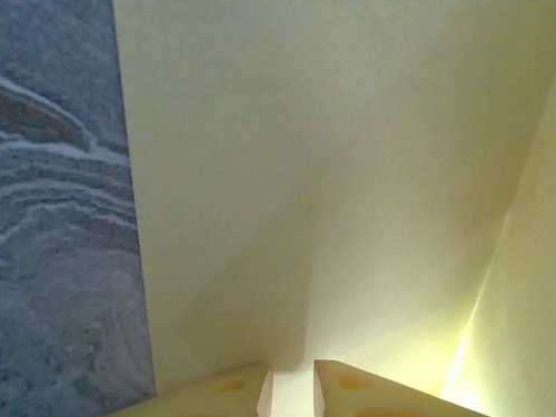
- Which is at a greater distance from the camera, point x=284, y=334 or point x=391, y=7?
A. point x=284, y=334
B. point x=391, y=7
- A
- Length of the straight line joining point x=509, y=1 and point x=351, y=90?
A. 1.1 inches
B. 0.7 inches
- A
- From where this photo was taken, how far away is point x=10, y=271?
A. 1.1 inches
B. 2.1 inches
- B
